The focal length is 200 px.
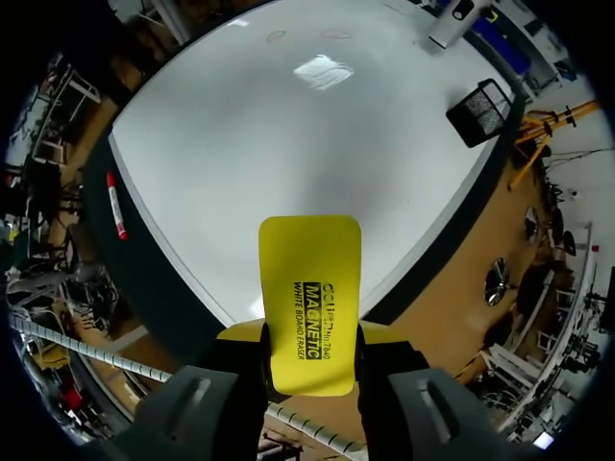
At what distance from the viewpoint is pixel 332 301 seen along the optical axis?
87 mm

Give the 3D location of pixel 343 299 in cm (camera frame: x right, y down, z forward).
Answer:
(1.4, 2.9, 8.7)

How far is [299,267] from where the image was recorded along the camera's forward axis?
0.09 metres

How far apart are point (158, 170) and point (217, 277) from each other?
0.19 metres

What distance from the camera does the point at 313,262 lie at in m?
0.09

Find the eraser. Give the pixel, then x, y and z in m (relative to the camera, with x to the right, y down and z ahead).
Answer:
(309, 303), at (-0.001, 0.031, 0.088)

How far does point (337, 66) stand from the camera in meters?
0.23

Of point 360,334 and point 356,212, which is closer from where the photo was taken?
point 360,334

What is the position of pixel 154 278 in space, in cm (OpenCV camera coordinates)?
(-24.0, 6.5, 23.3)

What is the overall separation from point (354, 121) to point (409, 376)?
0.27m

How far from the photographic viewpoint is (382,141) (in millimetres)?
233

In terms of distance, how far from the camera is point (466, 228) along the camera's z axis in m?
0.24

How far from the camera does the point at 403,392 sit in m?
0.05

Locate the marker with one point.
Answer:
(113, 204)

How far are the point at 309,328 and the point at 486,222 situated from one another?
13.47 inches

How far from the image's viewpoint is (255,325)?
0.310 feet

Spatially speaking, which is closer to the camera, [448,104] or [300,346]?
[300,346]

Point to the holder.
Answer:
(480, 109)

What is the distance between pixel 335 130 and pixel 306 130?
0.04 m
